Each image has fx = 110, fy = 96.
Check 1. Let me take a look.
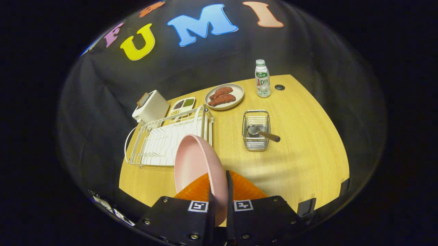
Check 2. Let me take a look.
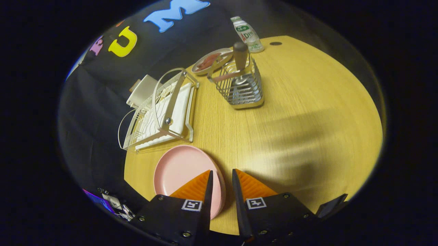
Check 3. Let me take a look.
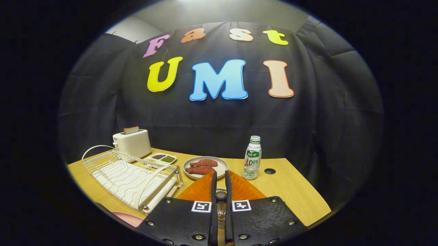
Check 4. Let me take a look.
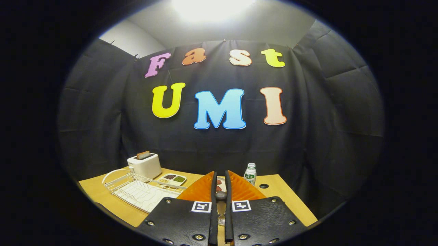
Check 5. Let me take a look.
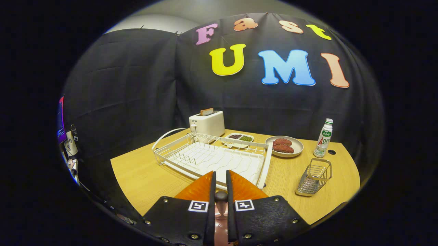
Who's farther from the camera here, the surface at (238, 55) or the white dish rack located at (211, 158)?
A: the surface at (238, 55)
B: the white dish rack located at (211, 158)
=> A
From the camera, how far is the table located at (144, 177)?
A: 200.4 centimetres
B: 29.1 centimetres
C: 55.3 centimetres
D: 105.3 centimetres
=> B
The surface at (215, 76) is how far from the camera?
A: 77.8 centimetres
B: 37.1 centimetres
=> A
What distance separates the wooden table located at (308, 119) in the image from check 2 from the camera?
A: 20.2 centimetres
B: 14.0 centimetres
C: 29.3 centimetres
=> B
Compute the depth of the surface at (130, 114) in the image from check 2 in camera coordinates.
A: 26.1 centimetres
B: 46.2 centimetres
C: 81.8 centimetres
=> C
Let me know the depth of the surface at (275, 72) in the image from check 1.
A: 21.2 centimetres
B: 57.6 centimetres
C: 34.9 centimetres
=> B
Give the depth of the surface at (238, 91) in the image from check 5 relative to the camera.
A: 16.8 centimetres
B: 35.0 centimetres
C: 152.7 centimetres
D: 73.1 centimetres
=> D
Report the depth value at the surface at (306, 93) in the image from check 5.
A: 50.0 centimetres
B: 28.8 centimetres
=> A
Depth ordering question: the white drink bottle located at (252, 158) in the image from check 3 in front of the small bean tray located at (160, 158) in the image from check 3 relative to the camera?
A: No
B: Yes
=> B
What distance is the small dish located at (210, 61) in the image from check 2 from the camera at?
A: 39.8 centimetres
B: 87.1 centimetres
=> A
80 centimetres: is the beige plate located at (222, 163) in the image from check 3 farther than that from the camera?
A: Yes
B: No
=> B
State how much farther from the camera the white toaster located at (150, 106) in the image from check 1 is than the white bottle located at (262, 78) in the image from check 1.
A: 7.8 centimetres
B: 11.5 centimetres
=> B
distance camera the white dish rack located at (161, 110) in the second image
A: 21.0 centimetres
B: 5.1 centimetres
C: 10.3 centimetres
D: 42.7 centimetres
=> D
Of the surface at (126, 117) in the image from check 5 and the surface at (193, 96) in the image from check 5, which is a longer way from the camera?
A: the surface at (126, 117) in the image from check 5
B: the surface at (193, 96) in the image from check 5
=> B
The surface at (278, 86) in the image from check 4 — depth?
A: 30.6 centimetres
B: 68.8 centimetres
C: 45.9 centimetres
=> B
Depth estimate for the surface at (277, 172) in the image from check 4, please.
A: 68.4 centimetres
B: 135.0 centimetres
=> A
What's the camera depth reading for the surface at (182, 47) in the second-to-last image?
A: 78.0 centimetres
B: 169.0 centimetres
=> A
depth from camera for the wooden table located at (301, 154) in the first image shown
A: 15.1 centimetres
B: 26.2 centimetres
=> B
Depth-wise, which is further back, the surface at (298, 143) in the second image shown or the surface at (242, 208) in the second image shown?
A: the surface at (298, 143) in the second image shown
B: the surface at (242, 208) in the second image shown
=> A
